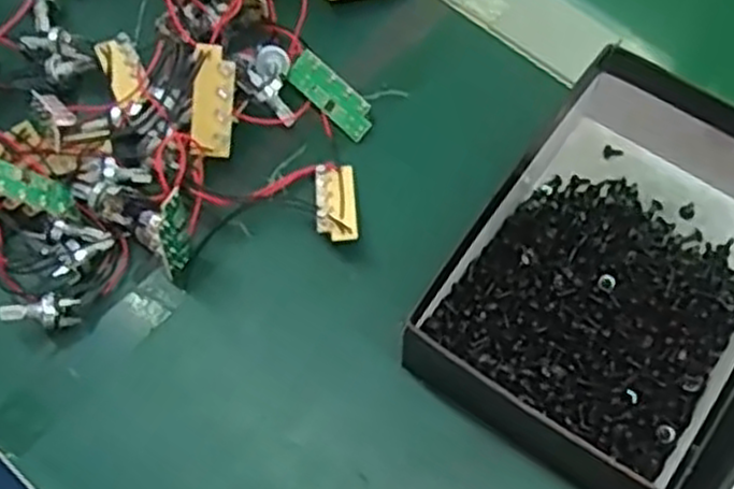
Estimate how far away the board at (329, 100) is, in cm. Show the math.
Opposite edges: (294, 60), (370, 130)
Real size ≈ 4.9 cm
Apparent size = sqrt((370 - 294)^2 + (130 - 60)^2) = 103 px
Focal length ≈ 820 px
Depth = focal length * real size / apparent size = 820 * 4.9 / 103 = 39.0 cm
